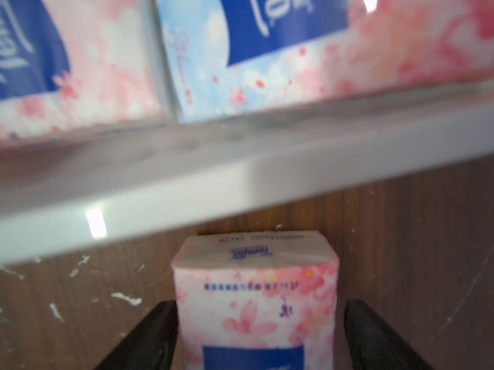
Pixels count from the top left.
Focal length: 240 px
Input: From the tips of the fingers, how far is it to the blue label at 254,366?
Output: around 0.8 inches
